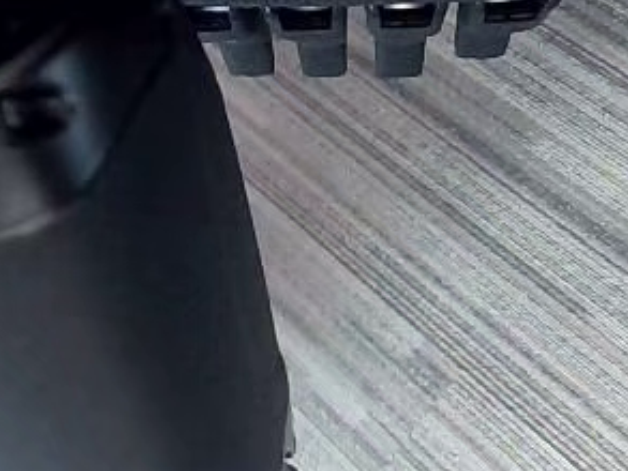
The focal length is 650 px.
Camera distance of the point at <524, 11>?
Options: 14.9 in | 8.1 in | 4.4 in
4.4 in
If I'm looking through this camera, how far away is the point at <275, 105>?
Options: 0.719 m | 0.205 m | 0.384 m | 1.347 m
0.719 m
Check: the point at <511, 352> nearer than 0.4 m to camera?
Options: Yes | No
No
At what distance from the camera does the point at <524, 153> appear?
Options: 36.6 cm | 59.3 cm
59.3 cm
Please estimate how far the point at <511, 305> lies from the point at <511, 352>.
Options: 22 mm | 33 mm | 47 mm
47 mm
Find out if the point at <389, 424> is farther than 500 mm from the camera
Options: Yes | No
Yes
